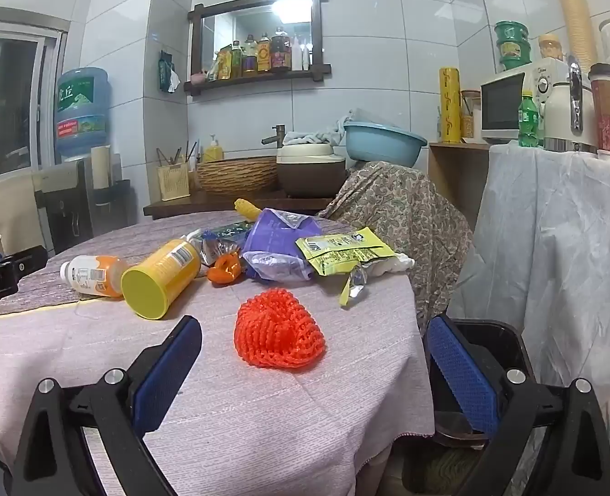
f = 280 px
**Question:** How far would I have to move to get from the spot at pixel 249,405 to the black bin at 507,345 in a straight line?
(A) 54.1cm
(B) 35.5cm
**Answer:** (A)

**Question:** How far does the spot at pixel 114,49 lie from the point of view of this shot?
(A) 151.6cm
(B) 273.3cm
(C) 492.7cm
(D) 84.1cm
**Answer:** (D)

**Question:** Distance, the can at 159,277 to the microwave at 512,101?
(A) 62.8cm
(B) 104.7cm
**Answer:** (B)

